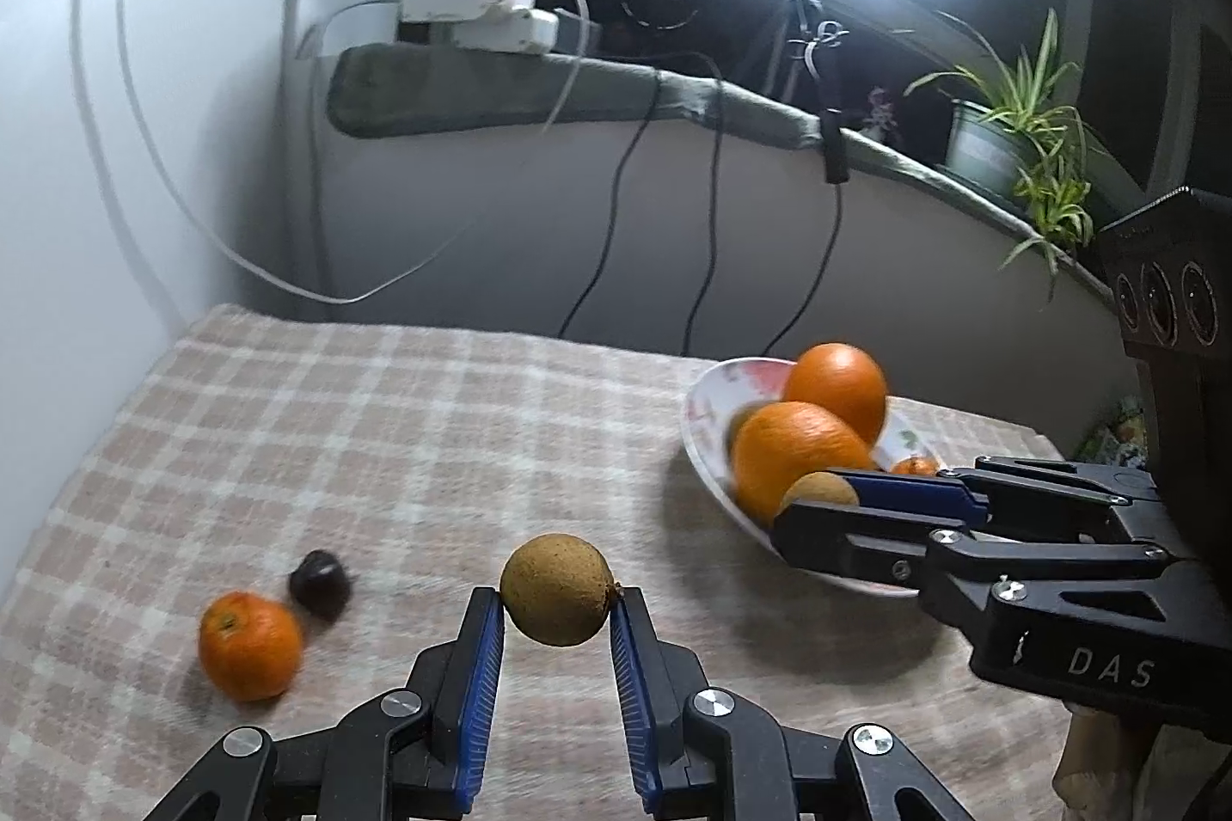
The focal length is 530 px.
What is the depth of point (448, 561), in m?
0.216
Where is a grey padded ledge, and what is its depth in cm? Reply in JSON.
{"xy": [388, 88], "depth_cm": 34.6}
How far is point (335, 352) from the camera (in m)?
0.313
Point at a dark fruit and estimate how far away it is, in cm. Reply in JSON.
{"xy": [321, 585], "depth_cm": 18.1}
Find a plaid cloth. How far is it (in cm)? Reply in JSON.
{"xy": [417, 452], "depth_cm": 26.0}
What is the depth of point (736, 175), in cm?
39.1
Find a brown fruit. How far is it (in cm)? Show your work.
Pixel: (555, 580)
Edges: (500, 577), (609, 601)
Size in pixels = sqrt((609 - 500)**2 + (601 - 577)**2) = 112 px
True size ~ 2.4 cm
Distance = focal length * true size / size in pixels = 530 * 2.4 / 112 = 11.4 cm
